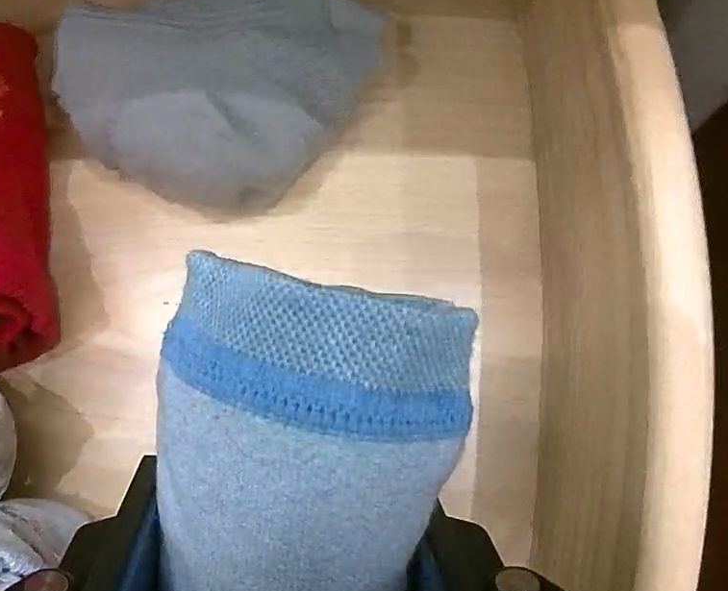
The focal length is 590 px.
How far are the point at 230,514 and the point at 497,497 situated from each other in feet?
0.321

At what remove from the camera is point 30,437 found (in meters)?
0.155

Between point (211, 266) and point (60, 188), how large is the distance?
12.2cm

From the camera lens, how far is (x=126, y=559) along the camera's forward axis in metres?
0.078

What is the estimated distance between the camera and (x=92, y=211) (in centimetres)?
16.6

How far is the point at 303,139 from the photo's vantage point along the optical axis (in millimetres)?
149

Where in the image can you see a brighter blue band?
(312, 402)

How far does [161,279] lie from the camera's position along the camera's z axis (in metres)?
0.162

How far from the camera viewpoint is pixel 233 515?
0.075 m

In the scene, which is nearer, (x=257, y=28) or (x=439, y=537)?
(x=439, y=537)

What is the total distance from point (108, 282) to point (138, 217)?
0.021 m

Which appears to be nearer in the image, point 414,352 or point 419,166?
point 414,352

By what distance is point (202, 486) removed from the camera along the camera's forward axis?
7.6 centimetres

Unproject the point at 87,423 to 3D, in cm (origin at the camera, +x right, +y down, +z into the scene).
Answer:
(-7.9, 3.7, 15.5)

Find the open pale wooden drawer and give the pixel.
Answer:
(589, 264)

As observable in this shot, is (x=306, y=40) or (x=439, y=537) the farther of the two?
(x=306, y=40)

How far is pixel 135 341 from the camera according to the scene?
6.25 inches

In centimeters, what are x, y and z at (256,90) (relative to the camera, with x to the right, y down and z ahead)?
(-2.6, -5.3, 14.5)

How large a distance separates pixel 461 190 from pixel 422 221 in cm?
1.5
